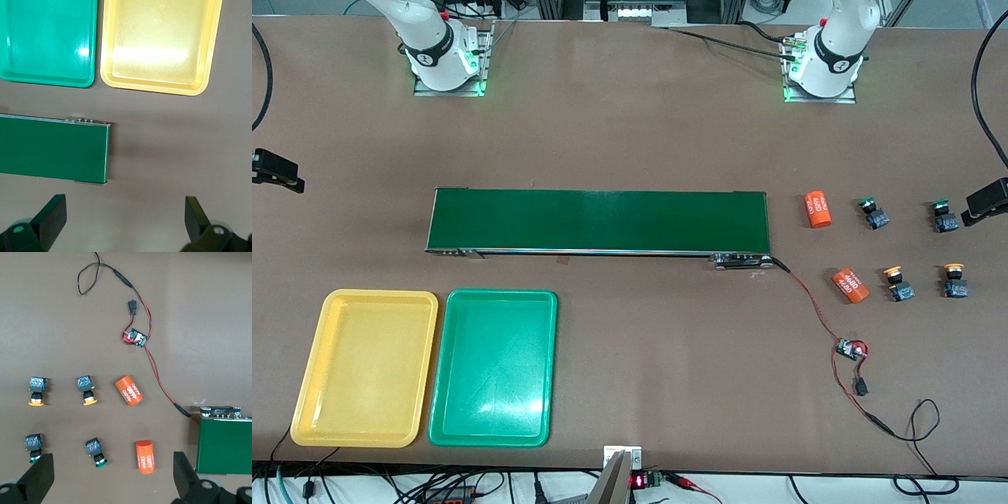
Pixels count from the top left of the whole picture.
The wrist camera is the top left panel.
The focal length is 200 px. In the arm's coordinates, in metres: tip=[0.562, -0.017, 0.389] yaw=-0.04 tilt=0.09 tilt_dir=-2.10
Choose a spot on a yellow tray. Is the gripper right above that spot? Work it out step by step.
Yellow tray: at (152, 87)
Spot straight below the gripper: (141, 120)
Offset right in the picture ≈ 0.030 m
Offset up in the picture ≈ 0.088 m
Picture right, in the arm's axes = (cos(yaw), sin(yaw)) = (cos(-0.04), sin(-0.04)) = (0.999, -0.040)
Picture up, in the arm's axes = (-sin(yaw), cos(yaw)) = (0.040, 0.999)
Move = offset right × picture right + offset up × picture up = 0.030 × (0.999, -0.040) + 0.088 × (0.040, 0.999) = (0.033, 0.087) m
Target = tip + move = (0.562, -0.017) + (0.033, 0.087) = (0.595, 0.070) m
Length of the move = √(0.033² + 0.087²) = 0.093 m
Lined up (within 0.02 m)? 0.093 ≥ 0.02, so no
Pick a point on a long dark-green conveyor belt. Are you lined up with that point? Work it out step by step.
Long dark-green conveyor belt: at (39, 149)
Spot straight below the gripper: (141, 120)
Offset right in the picture ≈ -0.252 m
Offset up in the picture ≈ -0.057 m
Picture right, in the arm's axes = (cos(yaw), sin(yaw)) = (cos(-0.04), sin(-0.04)) = (0.999, -0.040)
Picture up, in the arm's axes = (-sin(yaw), cos(yaw)) = (0.040, 0.999)
Move = offset right × picture right + offset up × picture up = -0.252 × (0.999, -0.040) + (-0.057) × (0.040, 0.999) = (-0.254, -0.047) m
Target = tip + move = (0.562, -0.017) + (-0.254, -0.047) = (0.308, -0.064) m
Length of the move = √((-0.254)² + (-0.047)²) = 0.258 m
Lined up (within 0.02 m)? 0.258 ≥ 0.02, so no
